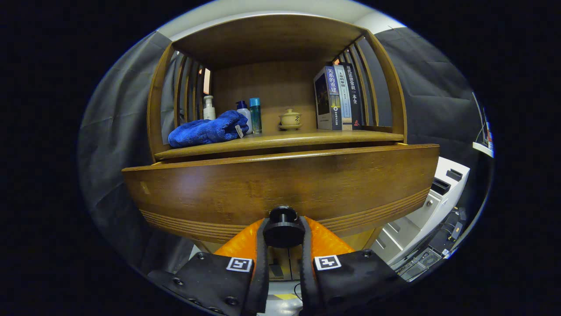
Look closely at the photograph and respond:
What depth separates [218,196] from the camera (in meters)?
0.138

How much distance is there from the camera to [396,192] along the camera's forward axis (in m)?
0.153

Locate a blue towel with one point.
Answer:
(206, 129)

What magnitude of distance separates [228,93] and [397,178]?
0.665 metres

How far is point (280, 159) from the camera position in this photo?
13.1 centimetres

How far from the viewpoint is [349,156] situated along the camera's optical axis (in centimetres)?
13.4

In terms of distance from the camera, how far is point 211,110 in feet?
1.486

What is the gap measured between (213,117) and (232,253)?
1.697ft

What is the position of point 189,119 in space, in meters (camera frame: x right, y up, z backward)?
(-0.300, 0.160, -0.362)

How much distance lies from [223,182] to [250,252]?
82 millimetres

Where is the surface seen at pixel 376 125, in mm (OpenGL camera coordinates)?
(257, 121, -325)

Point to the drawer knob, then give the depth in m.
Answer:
[283,228], 0.104 m

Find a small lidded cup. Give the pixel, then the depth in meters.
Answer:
(290,119), 0.485 meters

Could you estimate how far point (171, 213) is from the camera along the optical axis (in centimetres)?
14.6

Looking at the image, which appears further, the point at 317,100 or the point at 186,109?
the point at 317,100

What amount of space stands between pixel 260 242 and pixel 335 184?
0.097 metres

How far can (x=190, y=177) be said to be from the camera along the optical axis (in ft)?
0.431

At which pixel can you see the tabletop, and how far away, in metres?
[280,139], 0.235 metres

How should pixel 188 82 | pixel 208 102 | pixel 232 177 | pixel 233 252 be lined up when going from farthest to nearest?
pixel 208 102 → pixel 188 82 → pixel 232 177 → pixel 233 252

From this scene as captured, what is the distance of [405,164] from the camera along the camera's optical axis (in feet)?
0.470

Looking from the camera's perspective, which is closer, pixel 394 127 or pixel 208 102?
pixel 394 127
